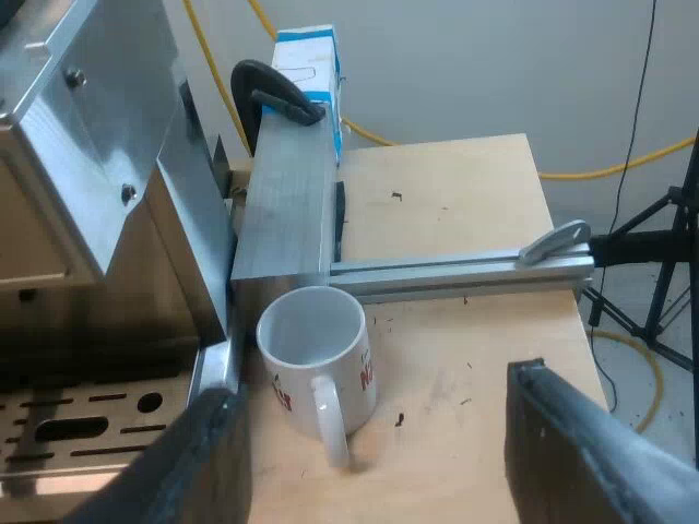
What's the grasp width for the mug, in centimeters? about 7.9cm
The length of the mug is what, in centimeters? about 13.7cm
